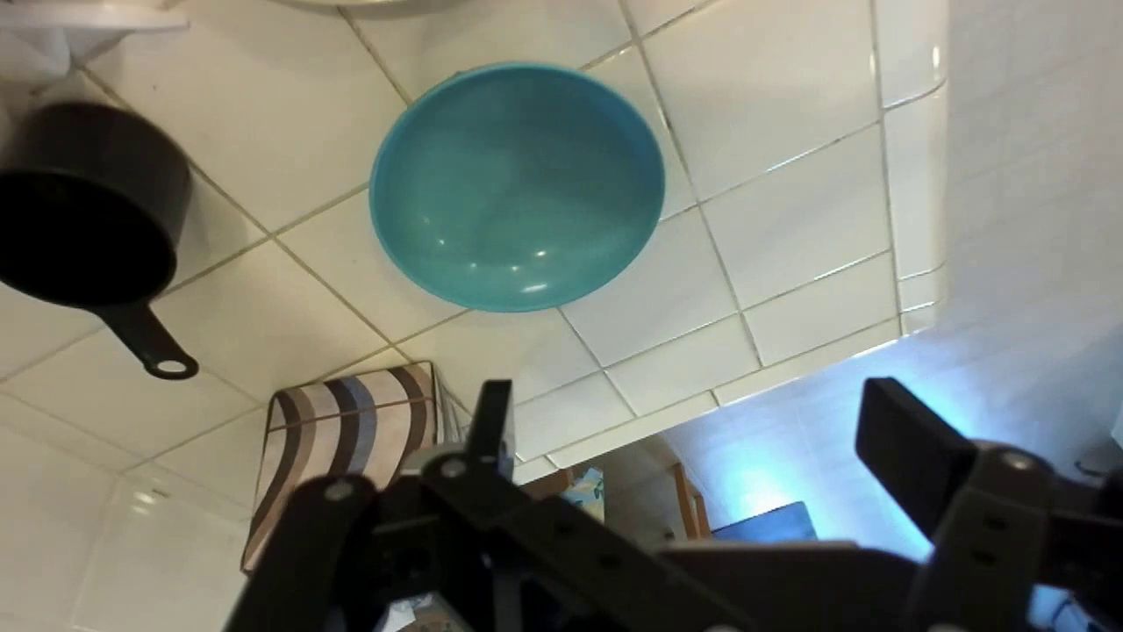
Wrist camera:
1. Ignoring the half of the frame that the part of the small black pot at [95, 172] is in, which half remains to look at, left or right?
Right
2. With the camera turning leftward, would whatever is at the centre of the current view leave the shot later or earlier than the tissue box at [353, 422]?
Earlier
